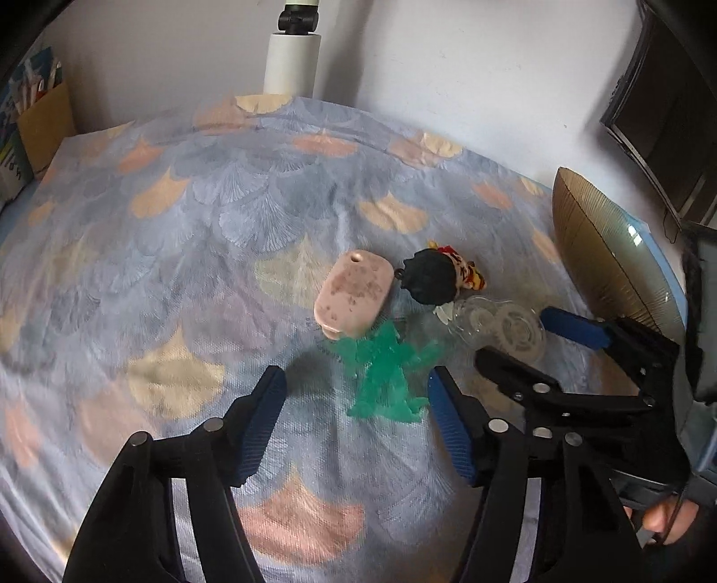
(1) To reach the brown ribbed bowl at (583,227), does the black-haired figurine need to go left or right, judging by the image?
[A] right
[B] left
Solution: A
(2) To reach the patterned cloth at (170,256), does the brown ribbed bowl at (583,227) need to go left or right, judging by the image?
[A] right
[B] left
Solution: B
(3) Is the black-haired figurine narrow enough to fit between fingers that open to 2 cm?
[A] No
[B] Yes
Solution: A
